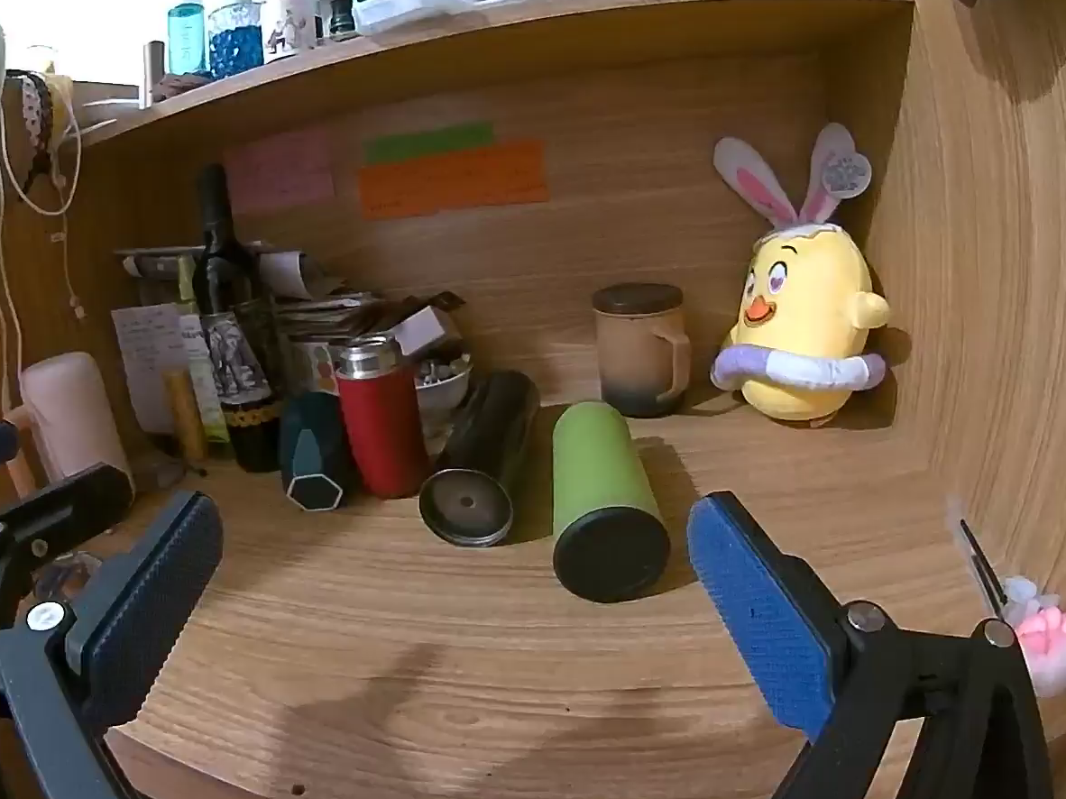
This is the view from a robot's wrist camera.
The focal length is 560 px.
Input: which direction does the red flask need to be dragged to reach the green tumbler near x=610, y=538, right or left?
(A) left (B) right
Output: B
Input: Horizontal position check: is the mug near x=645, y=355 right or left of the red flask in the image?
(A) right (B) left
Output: A
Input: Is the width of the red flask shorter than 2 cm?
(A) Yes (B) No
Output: B
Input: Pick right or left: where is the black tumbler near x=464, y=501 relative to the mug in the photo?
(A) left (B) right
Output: A
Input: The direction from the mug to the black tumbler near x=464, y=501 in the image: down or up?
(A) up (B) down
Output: B
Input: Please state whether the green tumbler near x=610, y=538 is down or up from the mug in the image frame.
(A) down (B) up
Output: A
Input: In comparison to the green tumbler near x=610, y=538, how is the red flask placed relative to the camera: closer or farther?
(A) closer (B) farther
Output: B
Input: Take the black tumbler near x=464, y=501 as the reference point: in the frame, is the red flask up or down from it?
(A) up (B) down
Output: A
